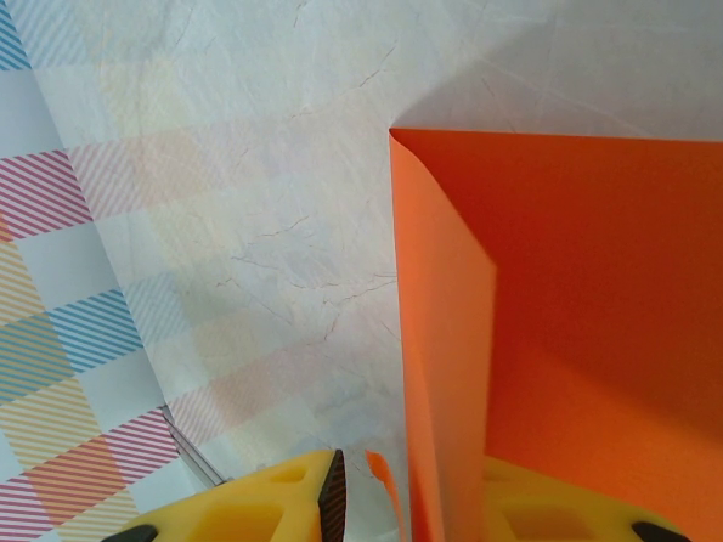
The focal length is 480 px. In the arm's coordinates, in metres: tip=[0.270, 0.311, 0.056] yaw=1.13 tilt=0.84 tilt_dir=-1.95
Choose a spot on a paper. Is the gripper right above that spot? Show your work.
Paper: at (583, 315)
Going straight down, the gripper lands at: (506, 388)
Error right in the picture ≈ 0.013 m
Error up in the picture ≈ 0.025 m
Picture right, in the arm's axes = (cos(yaw), sin(yaw)) = (cos(1.13), sin(1.13)) = (0.427, 0.904)
Picture up, in the arm's axes = (-sin(yaw), cos(yaw)) = (-0.904, 0.427)
Move = error right * picture right + error up * picture up = 0.013 * (0.427, 0.904) + 0.025 * (-0.904, 0.427) = (-0.017, 0.022) m
Target = tip + move = (0.270, 0.311) + (-0.017, 0.022) = (0.253, 0.333) m
Distance to move = sqrt((-0.017)^2 + 0.022^2) = 0.028 m
Lined up (within 0.02 m)? 0.028 >= 0.02, so no
